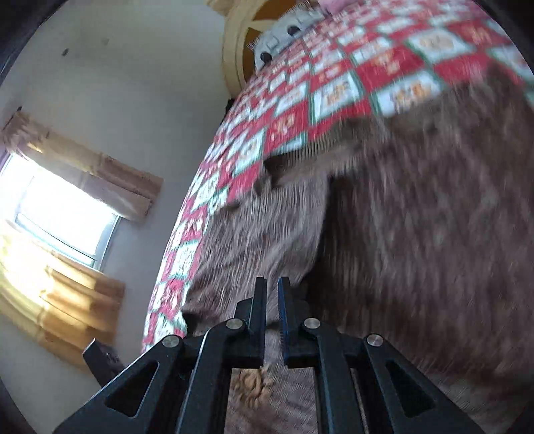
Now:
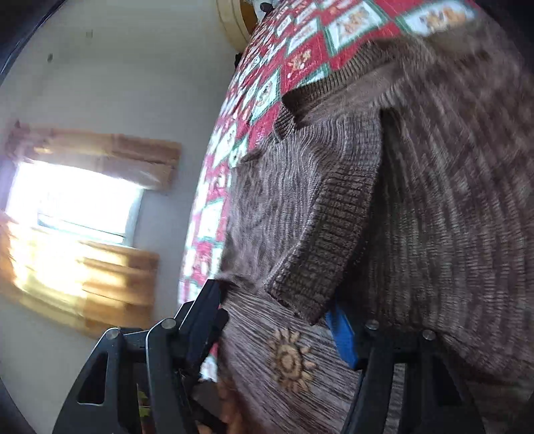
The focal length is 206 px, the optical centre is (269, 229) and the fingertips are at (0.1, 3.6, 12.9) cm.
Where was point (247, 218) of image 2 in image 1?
[218, 261]
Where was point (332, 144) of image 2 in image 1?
[295, 205]
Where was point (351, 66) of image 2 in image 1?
[325, 140]
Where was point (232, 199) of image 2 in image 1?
[206, 242]
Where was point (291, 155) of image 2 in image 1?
[262, 212]
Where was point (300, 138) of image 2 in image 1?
[272, 198]
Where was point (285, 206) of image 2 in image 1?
[250, 255]
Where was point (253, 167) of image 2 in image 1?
[228, 217]
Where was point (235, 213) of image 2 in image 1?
[207, 255]
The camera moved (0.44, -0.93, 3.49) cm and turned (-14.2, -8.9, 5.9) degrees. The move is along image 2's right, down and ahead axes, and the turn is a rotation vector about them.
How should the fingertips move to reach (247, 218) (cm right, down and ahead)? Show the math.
Match in image 1: (218, 261)
Lens distortion: small
With the camera's turn undone = (218, 261) rotated by (14.2, 8.9, -5.9) degrees = (252, 213)
Shift in x = 252 - 247 = 5 px, too small to triangulate
Estimated depth: about 23.4 cm
Right of the camera = (x - centre x) * depth / focal length = (247 - 269) * 23.4 / 206 = -2.5 cm
Down from the camera = (y - centre y) * depth / focal length = (218 - 229) * 23.4 / 206 = -1.2 cm
Offset = (right, down, depth) - fingertips = (-2.5, -1.2, 23.4) - (0.1, 3.6, 12.9) = (-2.6, -4.8, 10.5) cm
Would closing now pinch that exact spot? no
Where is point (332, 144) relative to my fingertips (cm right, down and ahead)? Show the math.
Match in image 1: (295, 205)
Lens distortion: small
With the camera's turn undone = (295, 205) rotated by (14.2, 8.9, -5.9) degrees = (326, 144)
Shift in x = 326 - 332 = -6 px, too small to triangulate
Estimated depth: about 12.4 cm
Right of the camera: about 4.2 cm
Down from the camera: about -5.7 cm
Offset = (right, down, depth) - fingertips = (4.2, -5.7, 12.4) - (0.1, 3.6, 12.9) = (4.1, -9.3, -0.5) cm
Would closing now pinch that exact spot? no
